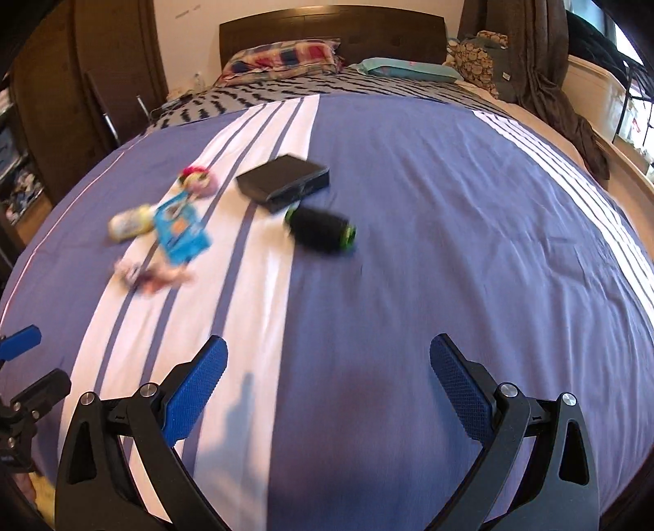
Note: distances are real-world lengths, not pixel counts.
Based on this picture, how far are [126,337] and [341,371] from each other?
169 millimetres

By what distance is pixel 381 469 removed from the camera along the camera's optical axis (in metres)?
0.091

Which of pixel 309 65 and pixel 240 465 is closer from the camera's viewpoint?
pixel 240 465

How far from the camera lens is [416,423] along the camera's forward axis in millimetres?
105

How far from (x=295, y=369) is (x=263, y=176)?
18.8 cm

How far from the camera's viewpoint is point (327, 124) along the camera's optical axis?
391mm

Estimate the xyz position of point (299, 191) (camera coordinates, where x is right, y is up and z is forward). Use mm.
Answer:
(-25, 72, 225)

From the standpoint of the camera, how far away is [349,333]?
14.5 centimetres

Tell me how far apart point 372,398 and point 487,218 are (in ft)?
0.664

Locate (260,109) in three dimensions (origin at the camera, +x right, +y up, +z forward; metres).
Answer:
(-0.173, 0.419, 0.546)

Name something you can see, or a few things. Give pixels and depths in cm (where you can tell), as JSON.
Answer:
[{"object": "pale yellow bottle", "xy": [129, 223], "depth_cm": 21.6}, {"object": "blue snack packet", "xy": [182, 231], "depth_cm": 19.9}, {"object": "black box", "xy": [284, 184], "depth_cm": 21.8}, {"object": "crumpled wrapper", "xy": [151, 278], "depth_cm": 17.8}, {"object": "dark wardrobe", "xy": [53, 106]}]

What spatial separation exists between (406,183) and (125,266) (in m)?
0.307

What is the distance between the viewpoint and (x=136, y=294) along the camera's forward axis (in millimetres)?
177

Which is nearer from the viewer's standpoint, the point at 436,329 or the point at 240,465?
the point at 240,465

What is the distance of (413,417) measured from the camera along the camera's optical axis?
10.8 centimetres

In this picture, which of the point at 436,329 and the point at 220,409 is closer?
the point at 220,409

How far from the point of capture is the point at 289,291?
16.9 centimetres

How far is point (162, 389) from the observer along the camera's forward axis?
6.3 cm
